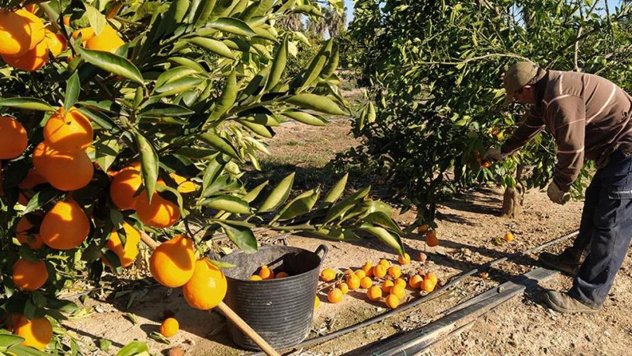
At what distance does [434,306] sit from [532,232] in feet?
5.82

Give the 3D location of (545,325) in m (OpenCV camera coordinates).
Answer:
(1.35, 0.87, 2.92)

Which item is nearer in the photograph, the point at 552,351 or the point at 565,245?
the point at 552,351

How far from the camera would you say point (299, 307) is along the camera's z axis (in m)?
2.63

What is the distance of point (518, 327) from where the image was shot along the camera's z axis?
114 inches

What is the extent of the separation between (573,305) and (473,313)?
0.64m

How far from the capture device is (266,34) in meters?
1.02

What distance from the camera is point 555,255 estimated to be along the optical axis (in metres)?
3.71

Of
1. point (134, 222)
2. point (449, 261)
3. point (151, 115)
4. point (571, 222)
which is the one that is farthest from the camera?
point (571, 222)

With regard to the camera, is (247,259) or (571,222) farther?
(571,222)

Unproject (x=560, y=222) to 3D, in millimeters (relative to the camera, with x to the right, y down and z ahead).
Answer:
(2276, 417, 4617)

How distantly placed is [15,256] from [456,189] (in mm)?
3575

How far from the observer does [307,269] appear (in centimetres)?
287

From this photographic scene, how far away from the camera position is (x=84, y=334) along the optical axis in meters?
2.75

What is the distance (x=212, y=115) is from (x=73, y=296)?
9.31ft

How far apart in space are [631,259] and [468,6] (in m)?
2.28

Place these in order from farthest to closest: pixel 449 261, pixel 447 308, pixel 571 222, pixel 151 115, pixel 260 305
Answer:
1. pixel 571 222
2. pixel 449 261
3. pixel 447 308
4. pixel 260 305
5. pixel 151 115

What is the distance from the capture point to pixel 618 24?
11.2 ft

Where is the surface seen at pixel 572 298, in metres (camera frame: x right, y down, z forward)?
(1.59, 0.75, 3.08)

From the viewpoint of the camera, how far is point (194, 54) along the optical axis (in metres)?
1.07

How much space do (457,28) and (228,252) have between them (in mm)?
2172

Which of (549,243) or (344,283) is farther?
(549,243)

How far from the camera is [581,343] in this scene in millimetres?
2748
